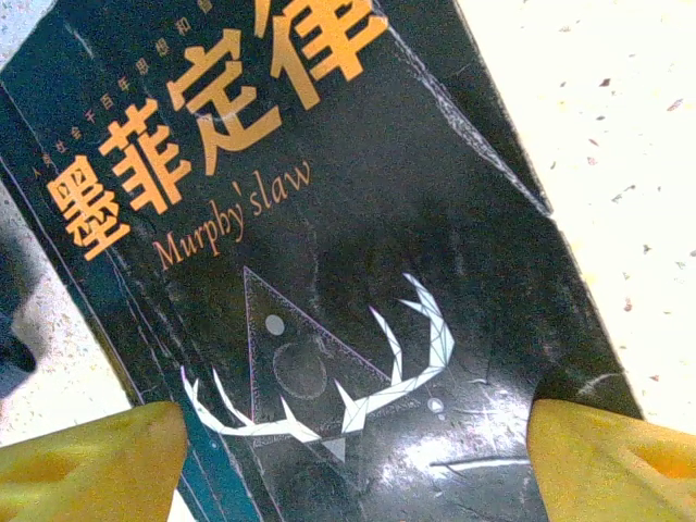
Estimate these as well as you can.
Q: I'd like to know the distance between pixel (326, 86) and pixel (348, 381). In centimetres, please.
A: It comes to 7.6 centimeters.
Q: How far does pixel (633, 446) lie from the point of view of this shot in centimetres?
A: 7.0 centimeters, roughly.
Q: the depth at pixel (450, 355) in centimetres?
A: 10.5 centimeters, roughly.
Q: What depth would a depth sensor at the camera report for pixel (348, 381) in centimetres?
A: It's 11.7 centimeters away.
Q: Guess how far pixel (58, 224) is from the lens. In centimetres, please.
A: Depth: 14.5 centimeters.
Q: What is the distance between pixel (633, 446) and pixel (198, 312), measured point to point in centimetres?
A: Somewhere around 11.3 centimeters.
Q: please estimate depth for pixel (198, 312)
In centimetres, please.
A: Roughly 13.1 centimeters from the viewpoint.
